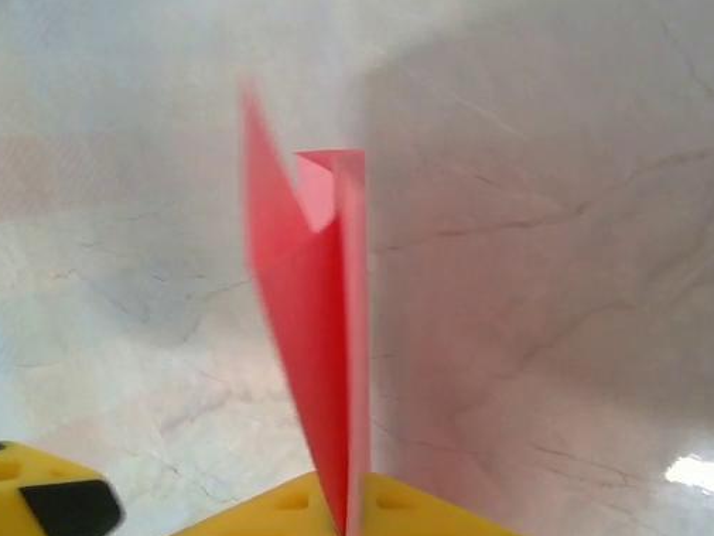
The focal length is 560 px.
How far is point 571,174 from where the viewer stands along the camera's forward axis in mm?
101

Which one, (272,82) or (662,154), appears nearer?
(662,154)

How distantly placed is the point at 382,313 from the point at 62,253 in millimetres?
187

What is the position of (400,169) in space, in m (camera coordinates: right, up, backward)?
(0.009, 0.022, -0.123)

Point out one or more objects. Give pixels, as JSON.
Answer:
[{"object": "folded layers", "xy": [314, 306]}]

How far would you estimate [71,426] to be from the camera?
0.31 meters

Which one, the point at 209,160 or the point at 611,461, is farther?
the point at 209,160

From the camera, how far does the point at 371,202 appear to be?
131 mm

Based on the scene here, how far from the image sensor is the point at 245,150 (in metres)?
0.15

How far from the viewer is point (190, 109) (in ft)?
0.55

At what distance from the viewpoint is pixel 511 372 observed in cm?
11.7

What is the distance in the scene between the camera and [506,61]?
103 mm

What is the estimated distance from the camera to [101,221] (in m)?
0.22

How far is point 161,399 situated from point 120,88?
0.12 metres

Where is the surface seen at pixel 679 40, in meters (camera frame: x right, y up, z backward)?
(0.048, 0.034, -0.086)

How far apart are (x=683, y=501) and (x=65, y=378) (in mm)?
293

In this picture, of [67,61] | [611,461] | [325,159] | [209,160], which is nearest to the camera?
[611,461]

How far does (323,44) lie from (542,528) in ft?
0.39
